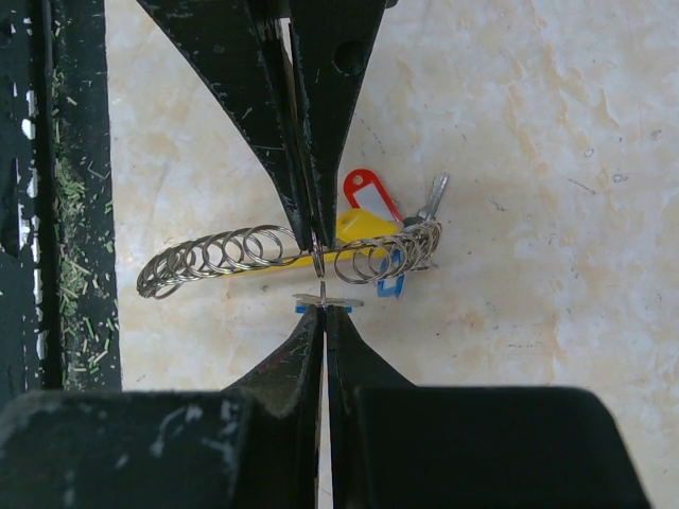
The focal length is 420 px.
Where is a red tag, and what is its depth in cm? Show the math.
Position in the image: (366, 193)
Opposite edges: (352, 172), (381, 217)
Apparent size = √((381 − 352)² + (217 − 172)²) = 54 px
Physical size ≈ 3.2 cm
Depth = focal length × physical size / apparent size = 420 × 3.2 / 54 = 24.9 cm
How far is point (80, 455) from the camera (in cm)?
3.8
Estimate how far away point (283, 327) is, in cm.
24.3
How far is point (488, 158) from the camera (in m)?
0.254
